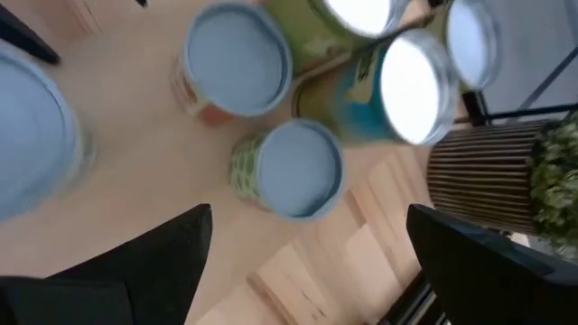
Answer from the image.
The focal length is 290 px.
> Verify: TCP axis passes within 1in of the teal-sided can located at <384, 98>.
nope
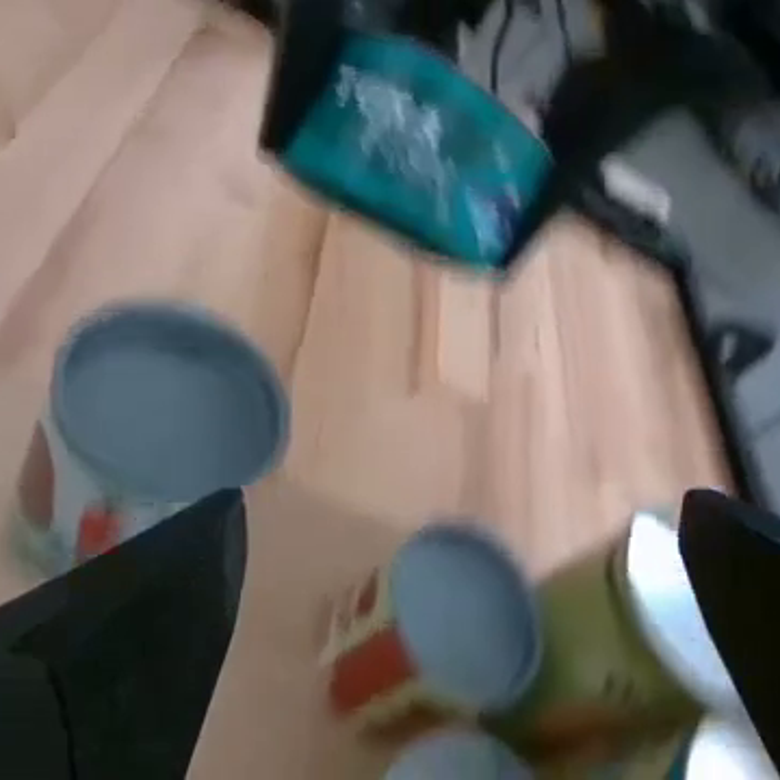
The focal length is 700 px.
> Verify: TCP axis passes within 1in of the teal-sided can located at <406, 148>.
nope
